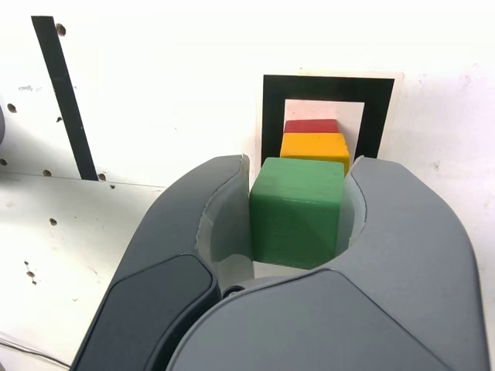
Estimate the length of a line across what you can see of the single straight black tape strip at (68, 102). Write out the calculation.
Real size ≈ 14.8 cm
Edges: (42, 16), (92, 179)
Size in pixels = √((92 - 42)² + (179 - 16)²) = 170 px
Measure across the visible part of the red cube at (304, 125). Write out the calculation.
Real size ≈ 4.1 cm
Edges: (284, 126), (338, 125)
Size in pixels = √((338 - 284)² + (126 - 125)²) = 54 px
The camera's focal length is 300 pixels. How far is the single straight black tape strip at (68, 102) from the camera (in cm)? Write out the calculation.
Distance from the camera = focal length · real size / size in pixels = 300 · 14.8 / 170 = 26.1 cm
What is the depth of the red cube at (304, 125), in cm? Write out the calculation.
Distance from the camera = focal length · real size / size in pixels = 300 · 4.1 / 54 = 22.8 cm
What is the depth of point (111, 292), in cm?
6.8
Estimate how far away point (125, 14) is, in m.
0.23
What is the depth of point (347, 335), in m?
0.05
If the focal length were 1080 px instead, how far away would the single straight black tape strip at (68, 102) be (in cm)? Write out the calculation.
Distance from the camera = focal length · real size / size in pixels = 1080 · 14.8 / 170 = 94.0 cm
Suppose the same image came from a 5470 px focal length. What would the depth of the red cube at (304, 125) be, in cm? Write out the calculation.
Distance from the camera = focal length · real size / size in pixels = 5470 · 4.1 / 54 = 415.3 cm
